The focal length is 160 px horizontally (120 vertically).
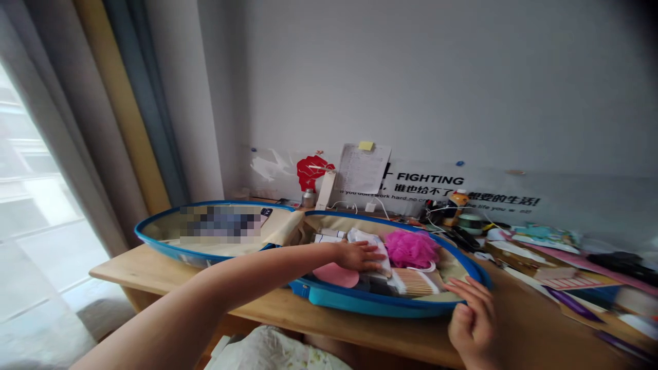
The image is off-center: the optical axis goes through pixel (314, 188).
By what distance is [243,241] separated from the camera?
62.5cm

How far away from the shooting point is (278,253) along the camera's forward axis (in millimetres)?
250

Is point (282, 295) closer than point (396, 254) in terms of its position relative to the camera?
Yes

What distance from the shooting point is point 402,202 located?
32.36 inches

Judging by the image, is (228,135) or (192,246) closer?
(192,246)

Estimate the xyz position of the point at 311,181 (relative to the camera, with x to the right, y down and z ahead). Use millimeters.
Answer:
(-15, -48, 864)

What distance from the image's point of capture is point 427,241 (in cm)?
39.3

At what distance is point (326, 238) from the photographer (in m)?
0.492

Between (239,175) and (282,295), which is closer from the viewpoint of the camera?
(282,295)

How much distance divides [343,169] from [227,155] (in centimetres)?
62.3

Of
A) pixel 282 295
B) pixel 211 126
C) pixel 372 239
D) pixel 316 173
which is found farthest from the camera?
pixel 316 173

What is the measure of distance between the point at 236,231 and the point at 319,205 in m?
0.401

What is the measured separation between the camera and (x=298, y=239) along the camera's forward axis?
45.2 centimetres

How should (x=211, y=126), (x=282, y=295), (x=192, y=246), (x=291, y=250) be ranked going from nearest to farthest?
(x=291, y=250), (x=282, y=295), (x=192, y=246), (x=211, y=126)

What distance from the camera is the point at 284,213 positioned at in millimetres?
565

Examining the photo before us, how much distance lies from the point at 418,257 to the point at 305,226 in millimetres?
315

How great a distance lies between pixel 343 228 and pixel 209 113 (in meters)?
0.748

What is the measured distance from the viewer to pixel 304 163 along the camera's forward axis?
0.818m

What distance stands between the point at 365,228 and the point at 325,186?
34.9 cm

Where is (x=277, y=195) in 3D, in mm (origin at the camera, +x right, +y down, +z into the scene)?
(-217, 54, 950)

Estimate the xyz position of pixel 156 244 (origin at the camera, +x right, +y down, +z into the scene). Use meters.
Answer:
(-0.367, 0.174, 0.380)

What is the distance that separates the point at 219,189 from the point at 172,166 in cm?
21.6

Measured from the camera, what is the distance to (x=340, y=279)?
324 millimetres
